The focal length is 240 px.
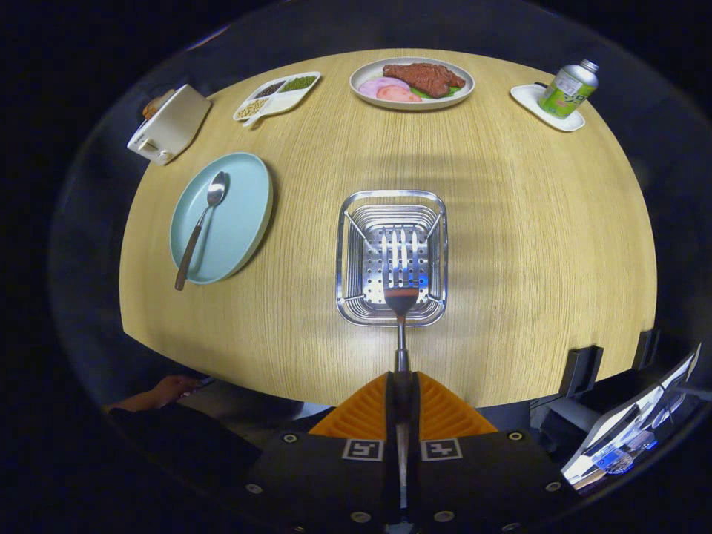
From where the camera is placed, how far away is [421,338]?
247 mm

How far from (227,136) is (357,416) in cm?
51.6

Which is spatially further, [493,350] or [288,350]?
[288,350]

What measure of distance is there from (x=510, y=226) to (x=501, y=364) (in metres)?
0.188

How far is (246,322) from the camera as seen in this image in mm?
295

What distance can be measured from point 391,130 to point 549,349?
0.387 m

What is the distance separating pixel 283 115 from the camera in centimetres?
32.3

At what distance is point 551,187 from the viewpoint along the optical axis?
223 millimetres

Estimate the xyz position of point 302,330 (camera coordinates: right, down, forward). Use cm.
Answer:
(-6.6, 8.5, 27.7)

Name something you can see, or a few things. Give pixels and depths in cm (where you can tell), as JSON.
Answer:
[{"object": "wire cutlery holder", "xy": [351, 252]}, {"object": "green can", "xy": [568, 89]}, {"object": "screen", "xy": [627, 437]}, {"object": "beige box", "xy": [170, 124]}, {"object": "fork", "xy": [401, 297]}, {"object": "spoon", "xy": [200, 226], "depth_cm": 30.7}]

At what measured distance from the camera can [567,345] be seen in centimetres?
20.1

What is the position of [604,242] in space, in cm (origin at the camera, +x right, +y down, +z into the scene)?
(32.9, -4.5, 19.7)

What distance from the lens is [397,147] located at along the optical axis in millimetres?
273

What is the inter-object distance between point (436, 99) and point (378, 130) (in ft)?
0.382

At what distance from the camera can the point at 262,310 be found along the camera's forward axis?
29.1cm

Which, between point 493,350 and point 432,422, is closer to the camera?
point 432,422

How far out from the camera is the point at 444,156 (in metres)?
0.259
